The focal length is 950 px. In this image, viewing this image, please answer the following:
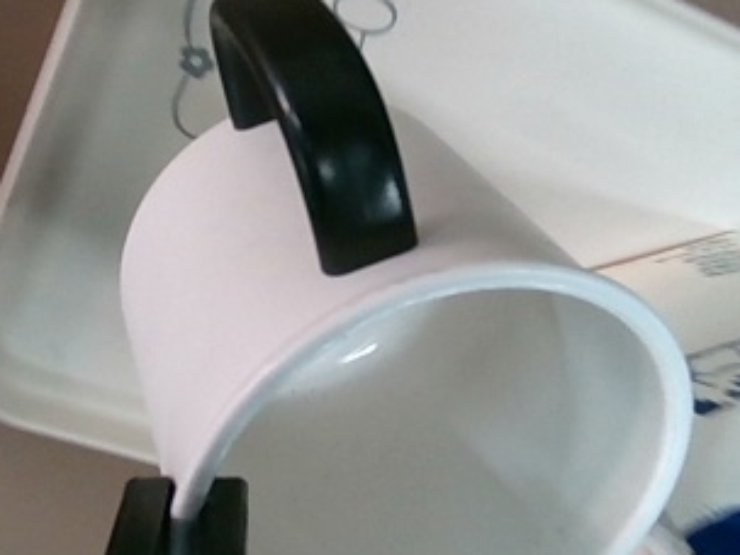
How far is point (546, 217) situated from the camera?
1.057ft

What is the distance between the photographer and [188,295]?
16.5 centimetres

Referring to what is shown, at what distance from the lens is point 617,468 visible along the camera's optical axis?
187mm

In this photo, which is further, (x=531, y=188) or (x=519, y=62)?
(x=531, y=188)

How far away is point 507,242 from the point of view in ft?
0.490

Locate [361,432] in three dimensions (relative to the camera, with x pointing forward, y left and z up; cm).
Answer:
(23.6, 0.3, -3.7)

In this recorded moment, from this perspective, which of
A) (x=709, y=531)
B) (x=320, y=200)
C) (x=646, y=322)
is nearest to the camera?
(x=320, y=200)

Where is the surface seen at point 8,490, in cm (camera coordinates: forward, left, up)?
(35.3, 13.7, -8.1)

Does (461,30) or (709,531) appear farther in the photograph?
(461,30)

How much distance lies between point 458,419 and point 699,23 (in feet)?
0.489

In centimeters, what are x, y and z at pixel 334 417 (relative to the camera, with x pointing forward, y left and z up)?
(24.1, 0.9, -3.4)

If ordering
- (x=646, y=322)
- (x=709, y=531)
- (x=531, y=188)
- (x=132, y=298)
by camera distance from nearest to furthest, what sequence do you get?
1. (x=646, y=322)
2. (x=132, y=298)
3. (x=709, y=531)
4. (x=531, y=188)

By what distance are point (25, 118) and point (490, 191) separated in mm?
154

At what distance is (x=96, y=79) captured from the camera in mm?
264

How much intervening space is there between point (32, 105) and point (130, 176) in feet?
0.127

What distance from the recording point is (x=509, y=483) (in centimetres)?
20.7

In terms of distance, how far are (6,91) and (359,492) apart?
0.499ft

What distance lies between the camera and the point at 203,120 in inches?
10.95

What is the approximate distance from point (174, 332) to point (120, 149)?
130 mm

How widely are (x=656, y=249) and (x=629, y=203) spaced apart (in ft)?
0.078

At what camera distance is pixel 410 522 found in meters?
0.213

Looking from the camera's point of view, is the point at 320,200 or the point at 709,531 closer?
the point at 320,200

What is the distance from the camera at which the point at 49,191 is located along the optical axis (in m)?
0.282
